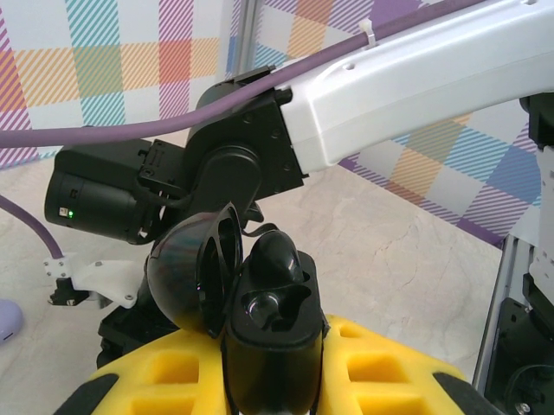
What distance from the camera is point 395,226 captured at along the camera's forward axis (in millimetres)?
628

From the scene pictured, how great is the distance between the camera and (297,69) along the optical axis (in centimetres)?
19.4

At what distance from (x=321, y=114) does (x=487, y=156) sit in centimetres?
61.8

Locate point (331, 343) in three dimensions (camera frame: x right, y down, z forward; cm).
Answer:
(1.2, 2.8, 7.0)

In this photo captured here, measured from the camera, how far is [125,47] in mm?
636

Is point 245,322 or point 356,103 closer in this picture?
point 245,322

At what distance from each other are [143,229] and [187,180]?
5.4 cm

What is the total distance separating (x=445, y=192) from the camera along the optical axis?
28.84 inches

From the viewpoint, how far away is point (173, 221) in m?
0.237

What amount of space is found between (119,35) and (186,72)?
185 mm

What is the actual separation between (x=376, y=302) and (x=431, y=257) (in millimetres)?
170

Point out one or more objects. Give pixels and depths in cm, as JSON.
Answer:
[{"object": "open black charging case", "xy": [272, 312], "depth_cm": 7.5}]

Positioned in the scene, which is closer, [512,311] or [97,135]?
[97,135]

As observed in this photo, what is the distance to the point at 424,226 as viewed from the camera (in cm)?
64.7

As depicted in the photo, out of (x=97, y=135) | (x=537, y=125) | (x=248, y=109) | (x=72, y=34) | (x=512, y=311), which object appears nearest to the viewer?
(x=97, y=135)

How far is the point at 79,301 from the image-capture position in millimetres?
270

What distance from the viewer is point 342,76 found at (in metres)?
0.183

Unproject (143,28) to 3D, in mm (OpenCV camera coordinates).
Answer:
(-247, -346, 645)
